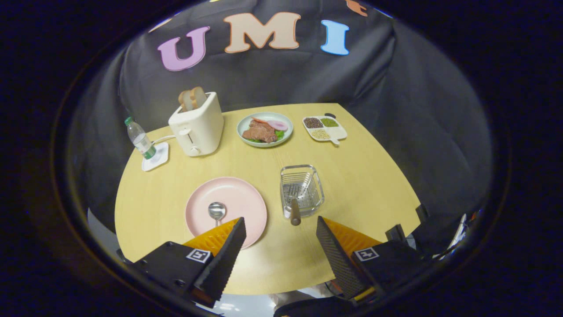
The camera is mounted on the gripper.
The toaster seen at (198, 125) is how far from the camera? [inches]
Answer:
12.5 inches
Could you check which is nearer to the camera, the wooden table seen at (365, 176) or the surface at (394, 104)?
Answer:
the wooden table seen at (365, 176)
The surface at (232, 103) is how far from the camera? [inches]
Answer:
25.1 inches
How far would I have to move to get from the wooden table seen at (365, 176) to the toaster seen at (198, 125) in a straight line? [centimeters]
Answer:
52.0 centimeters
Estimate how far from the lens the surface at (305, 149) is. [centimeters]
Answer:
47.2 centimeters
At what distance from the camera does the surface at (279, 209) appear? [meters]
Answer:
0.329 meters
